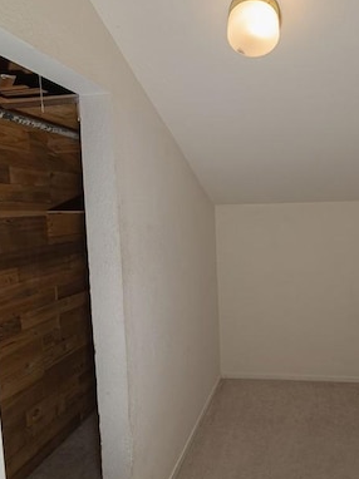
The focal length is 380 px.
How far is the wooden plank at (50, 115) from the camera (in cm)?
186.8
